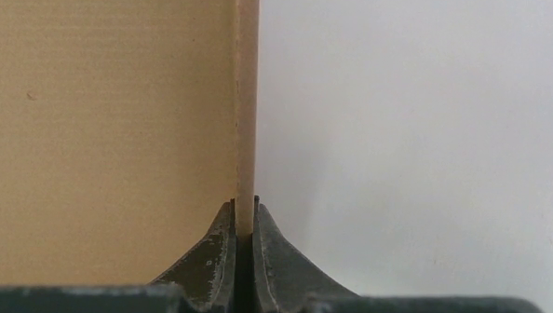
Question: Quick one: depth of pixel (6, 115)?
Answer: Maybe 16.6 cm.

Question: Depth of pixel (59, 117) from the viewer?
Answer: Its depth is about 16.7 cm.

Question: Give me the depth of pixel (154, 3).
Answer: I'd estimate 15.8 cm.

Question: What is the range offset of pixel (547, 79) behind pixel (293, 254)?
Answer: Around 15.6 cm deeper.

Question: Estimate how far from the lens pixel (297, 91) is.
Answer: I'd say 22.8 cm.

